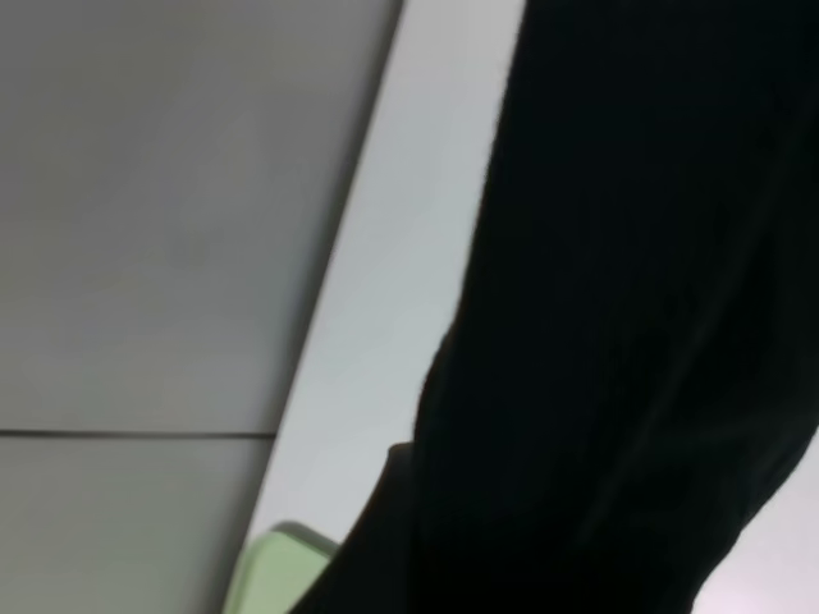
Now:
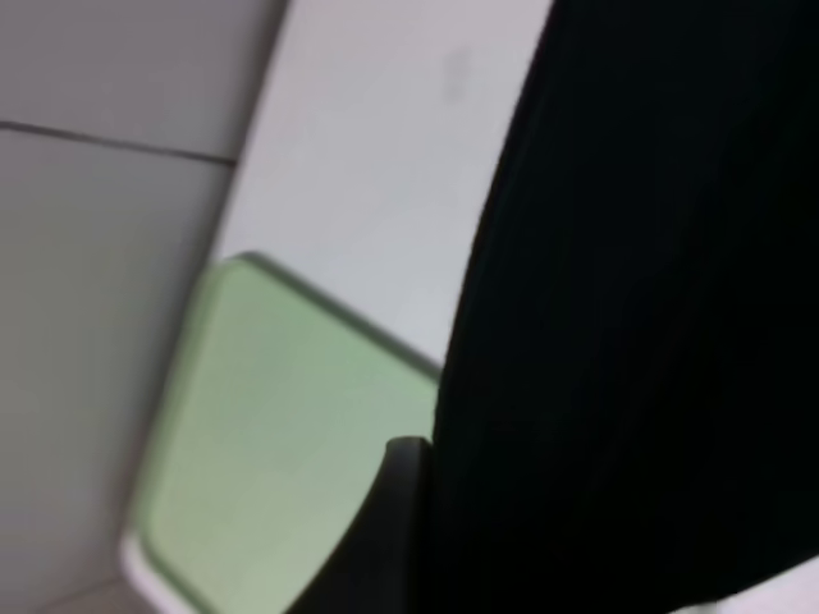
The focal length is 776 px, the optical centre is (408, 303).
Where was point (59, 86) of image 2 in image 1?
[80, 410]
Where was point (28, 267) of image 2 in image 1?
[36, 585]
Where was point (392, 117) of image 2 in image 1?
[378, 407]
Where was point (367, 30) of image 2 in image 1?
[350, 335]
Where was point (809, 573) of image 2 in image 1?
out of view
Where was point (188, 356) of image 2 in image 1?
out of view
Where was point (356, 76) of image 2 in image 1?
[342, 374]
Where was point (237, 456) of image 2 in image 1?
out of view
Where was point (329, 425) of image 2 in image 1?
out of view
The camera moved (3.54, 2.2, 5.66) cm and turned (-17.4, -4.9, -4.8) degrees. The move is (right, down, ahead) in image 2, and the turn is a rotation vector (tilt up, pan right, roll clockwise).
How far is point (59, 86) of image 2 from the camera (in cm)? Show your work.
Match in image 1: (80, 410)
Lens distortion: small
Without the rotation = (80, 410) rotated by (17.4, 4.9, 4.8) degrees = (156, 148)
Disparity in x = 156 − 59 = 97 px
Pixels from centre = 156 − 408 = -252 px
Depth = (focal length × move right − pixels from centre × move ahead) / disparity = (776 × 3.54 − (-252) × 5.66) / 97 = (2747.04 − (-1426.32)) / 97 = 4173.36 / 97 = 43.0 cm
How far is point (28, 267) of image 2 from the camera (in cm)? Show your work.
Match in image 1: (36, 585)
Lens distortion: small
Without the rotation = (36, 585) rotated by (17.4, 4.9, 4.8) degrees = (121, 307)
Disparity in x = 121 − 28 = 93 px
Pixels from centre = 121 − 408 = -287 px
Depth = (focal length × move right − pixels from centre × move ahead) / disparity = (776 × 3.54 − (-287) × 5.66) / 93 = (2747.04 − (-1624.42)) / 93 = 4371.46 / 93 = 47.0 cm
